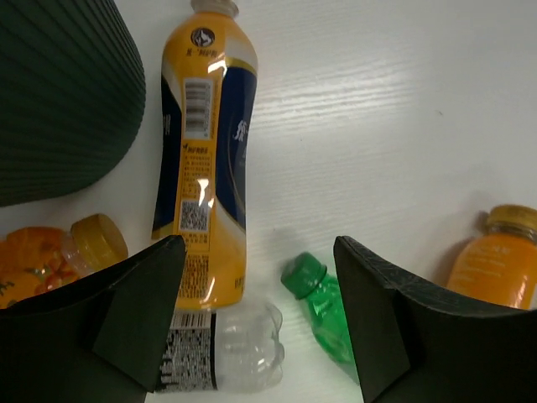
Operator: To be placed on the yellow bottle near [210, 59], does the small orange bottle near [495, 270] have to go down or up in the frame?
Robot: up
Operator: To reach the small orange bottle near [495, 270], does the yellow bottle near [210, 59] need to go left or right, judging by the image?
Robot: right
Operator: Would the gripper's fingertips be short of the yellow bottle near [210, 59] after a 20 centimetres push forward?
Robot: Nope.
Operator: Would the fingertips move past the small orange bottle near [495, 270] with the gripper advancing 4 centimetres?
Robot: Yep.
